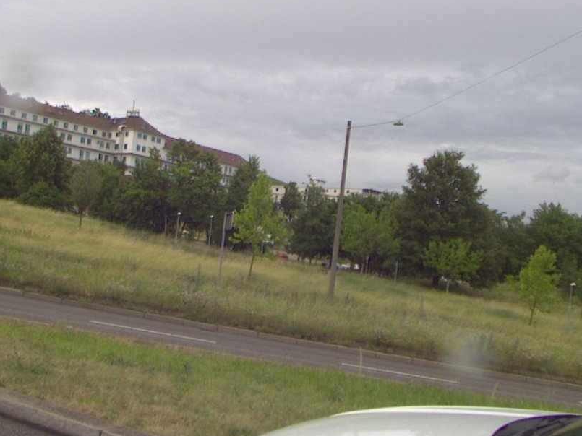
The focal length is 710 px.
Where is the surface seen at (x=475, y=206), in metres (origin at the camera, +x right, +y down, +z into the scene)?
(19.76, -1.07, 78.96)

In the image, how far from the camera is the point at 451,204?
3019 inches

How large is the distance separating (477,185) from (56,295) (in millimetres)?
65395

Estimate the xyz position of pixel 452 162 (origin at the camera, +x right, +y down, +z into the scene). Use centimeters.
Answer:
(1703, -561, 7796)

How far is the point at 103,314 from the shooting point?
62.1 feet

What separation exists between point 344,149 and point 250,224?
7.93 m

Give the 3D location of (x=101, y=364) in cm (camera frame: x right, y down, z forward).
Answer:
(-245, 182, 899)

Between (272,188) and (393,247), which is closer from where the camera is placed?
(272,188)

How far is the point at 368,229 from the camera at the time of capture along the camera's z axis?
6897 centimetres

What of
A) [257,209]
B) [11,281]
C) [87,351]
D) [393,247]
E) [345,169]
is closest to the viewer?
[87,351]

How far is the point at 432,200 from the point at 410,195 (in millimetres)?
2815

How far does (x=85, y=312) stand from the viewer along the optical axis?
1868cm

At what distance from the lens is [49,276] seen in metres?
20.6

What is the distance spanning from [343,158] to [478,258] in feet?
105

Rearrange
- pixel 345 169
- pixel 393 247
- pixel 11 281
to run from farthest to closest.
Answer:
pixel 393 247, pixel 345 169, pixel 11 281

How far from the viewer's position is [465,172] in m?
78.2

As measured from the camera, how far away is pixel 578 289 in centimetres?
7321

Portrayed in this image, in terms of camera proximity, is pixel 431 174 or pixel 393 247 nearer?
pixel 393 247

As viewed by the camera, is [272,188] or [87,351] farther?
[272,188]

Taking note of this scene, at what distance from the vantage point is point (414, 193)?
78.4 meters

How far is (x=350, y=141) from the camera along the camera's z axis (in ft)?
143

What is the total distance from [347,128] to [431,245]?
100ft

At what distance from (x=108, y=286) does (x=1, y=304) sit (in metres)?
4.79
